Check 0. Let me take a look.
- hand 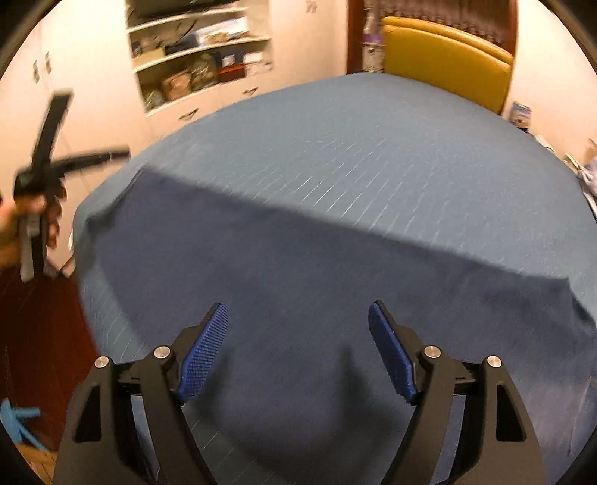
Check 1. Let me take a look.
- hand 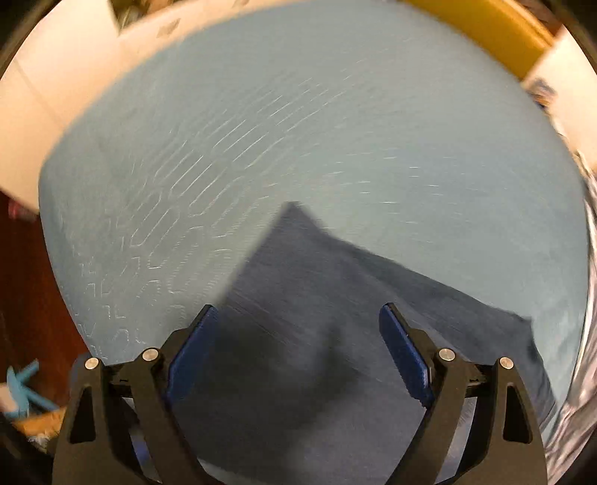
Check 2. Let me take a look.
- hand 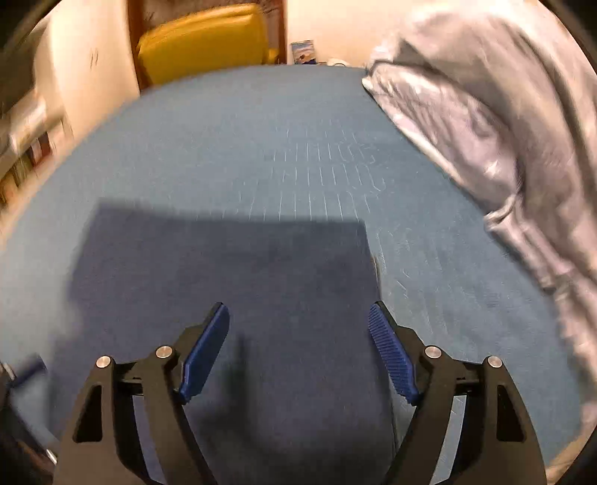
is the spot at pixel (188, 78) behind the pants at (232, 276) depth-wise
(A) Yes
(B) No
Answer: A
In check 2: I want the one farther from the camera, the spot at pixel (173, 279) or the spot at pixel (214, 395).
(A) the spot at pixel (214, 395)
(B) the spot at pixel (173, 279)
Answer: B
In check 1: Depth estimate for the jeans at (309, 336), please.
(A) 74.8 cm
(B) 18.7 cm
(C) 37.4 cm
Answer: B
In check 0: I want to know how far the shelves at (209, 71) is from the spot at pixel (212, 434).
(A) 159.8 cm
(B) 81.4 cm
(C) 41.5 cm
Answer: A
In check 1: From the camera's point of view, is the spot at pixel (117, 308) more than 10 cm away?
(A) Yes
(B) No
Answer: A
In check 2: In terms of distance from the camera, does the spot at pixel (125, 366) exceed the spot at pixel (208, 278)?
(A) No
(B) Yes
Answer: A
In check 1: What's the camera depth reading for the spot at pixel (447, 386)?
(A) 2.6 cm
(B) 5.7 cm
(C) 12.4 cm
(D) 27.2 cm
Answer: B
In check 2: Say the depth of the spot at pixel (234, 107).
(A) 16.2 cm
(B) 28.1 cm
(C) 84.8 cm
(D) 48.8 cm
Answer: D
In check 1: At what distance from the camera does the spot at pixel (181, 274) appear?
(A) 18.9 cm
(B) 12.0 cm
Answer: A
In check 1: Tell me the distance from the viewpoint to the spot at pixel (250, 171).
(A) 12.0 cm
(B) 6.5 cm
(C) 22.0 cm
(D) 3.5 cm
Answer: C
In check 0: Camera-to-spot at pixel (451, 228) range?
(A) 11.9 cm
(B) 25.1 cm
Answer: B
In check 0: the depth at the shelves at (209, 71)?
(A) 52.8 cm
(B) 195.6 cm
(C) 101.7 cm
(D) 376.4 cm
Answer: C
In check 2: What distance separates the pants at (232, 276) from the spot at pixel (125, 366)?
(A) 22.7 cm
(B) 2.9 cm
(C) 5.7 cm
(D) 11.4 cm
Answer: D
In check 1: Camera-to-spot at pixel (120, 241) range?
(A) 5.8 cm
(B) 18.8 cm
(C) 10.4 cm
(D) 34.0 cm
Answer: B
